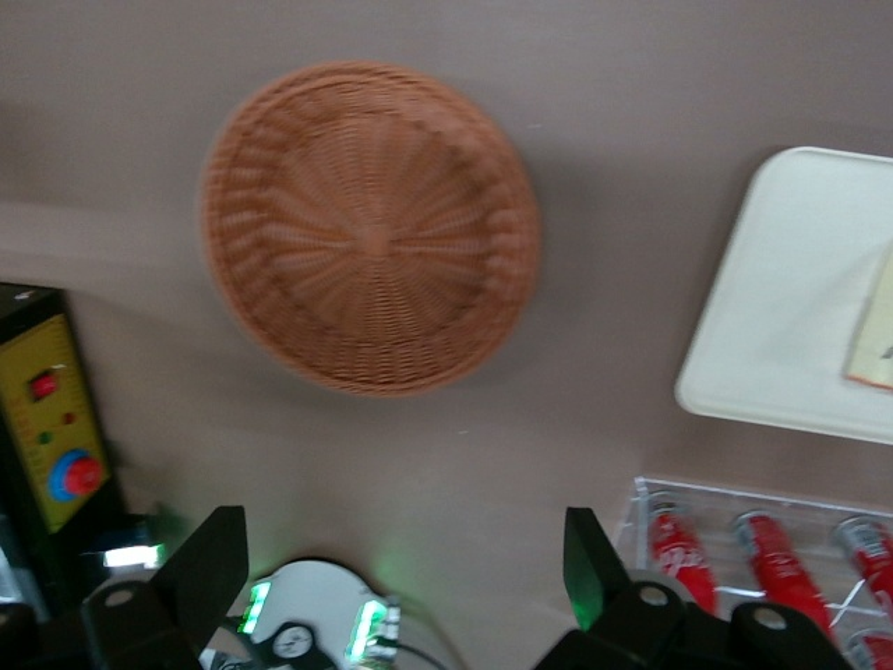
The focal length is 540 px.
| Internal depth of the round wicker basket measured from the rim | 1.7 in |
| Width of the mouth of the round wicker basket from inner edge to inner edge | 10.9 in |
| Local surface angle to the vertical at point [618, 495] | 90 degrees |
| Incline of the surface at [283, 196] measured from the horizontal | 2 degrees |
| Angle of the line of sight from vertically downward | 27 degrees |
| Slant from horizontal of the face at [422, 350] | 52 degrees |
